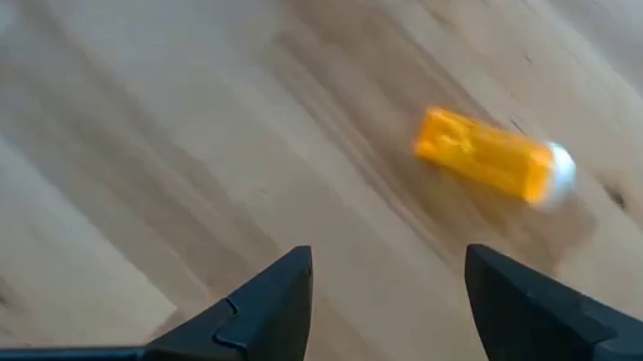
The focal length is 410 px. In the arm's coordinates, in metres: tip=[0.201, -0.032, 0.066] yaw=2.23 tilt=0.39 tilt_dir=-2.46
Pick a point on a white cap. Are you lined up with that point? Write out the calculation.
White cap: pixel (564, 178)
Spot straight below the gripper: (381, 235)
Offset right in the picture: about 0.084 m
Offset up in the picture: about 0.027 m
Picture right, in the arm's axes = (cos(yaw), sin(yaw)) = (cos(2.23), sin(2.23)) = (-0.612, 0.790)
Picture up, in the arm's axes = (-sin(yaw), cos(yaw)) = (-0.790, -0.612)
Move = offset right * picture right + offset up * picture up = 0.084 * (-0.612, 0.790) + 0.027 * (-0.790, -0.612) = (-0.073, 0.050) m
Target = tip + move = (0.201, -0.032) + (-0.073, 0.050) = (0.128, 0.018) m
Length of the move = sqrt((-0.073)^2 + 0.050^2) = 0.088 m
Lined up (within 0.02 m)? 0.088 >= 0.02, so no
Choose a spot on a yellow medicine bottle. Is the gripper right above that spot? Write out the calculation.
Yellow medicine bottle: pixel (527, 167)
Spot straight below the gripper: (381, 235)
Offset right in the picture: about 0.062 m
Offset up in the picture: about 0.031 m
Picture right, in the arm's axes = (cos(yaw), sin(yaw)) = (cos(2.23), sin(2.23)) = (-0.612, 0.790)
Picture up, in the arm's axes = (-sin(yaw), cos(yaw)) = (-0.790, -0.612)
Move = offset right * picture right + offset up * picture up = 0.062 * (-0.612, 0.790) + 0.031 * (-0.790, -0.612) = (-0.062, 0.030) m
Target = tip + move = (0.201, -0.032) + (-0.062, 0.030) = (0.139, -0.002) m
Length of the move = sqrt((-0.062)^2 + 0.030^2) = 0.069 m
Lined up (within 0.02 m)? 0.069 >= 0.02, so no
